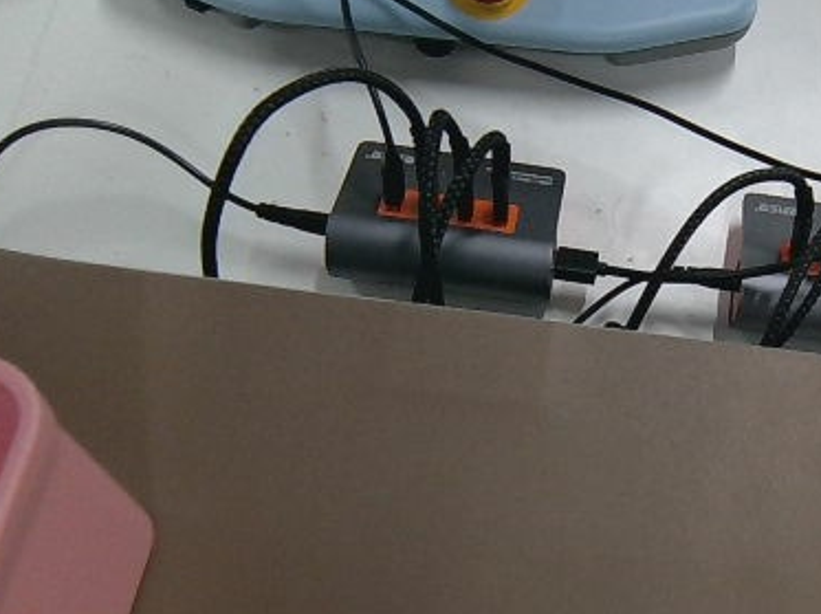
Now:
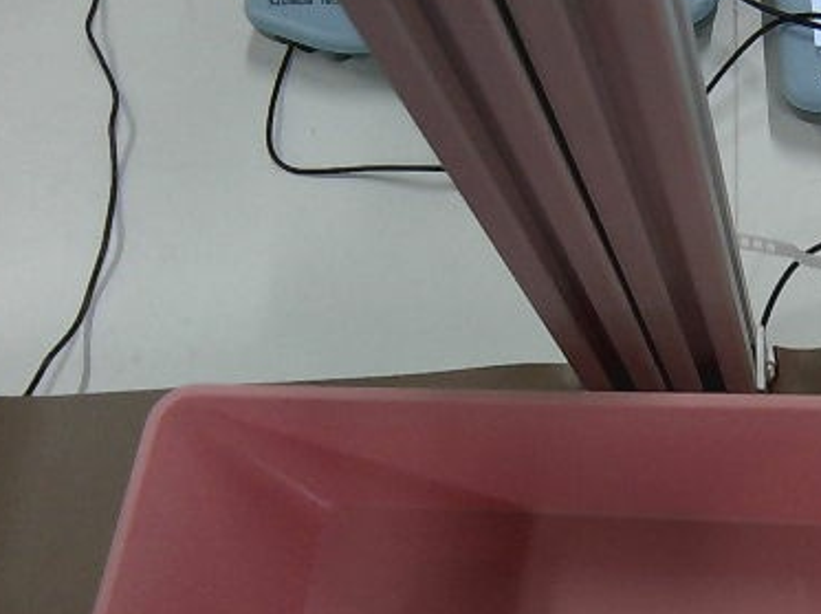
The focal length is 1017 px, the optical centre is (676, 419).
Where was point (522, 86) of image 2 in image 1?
out of view
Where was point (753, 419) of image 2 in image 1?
out of view
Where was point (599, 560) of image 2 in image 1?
out of view
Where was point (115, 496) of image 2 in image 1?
out of view
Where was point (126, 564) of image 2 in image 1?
out of view
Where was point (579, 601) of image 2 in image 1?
out of view
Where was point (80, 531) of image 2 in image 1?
out of view
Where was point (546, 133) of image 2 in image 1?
out of view
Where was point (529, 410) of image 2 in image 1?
out of view
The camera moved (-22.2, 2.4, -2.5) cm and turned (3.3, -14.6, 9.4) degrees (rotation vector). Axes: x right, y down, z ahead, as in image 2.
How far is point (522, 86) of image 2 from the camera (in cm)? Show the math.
Same point in image 1: out of view, so can't triangulate
Estimated depth ~ 21.4 cm
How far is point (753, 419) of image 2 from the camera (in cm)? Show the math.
Same point in image 1: out of view, so can't triangulate
Estimated depth ~ 29.5 cm
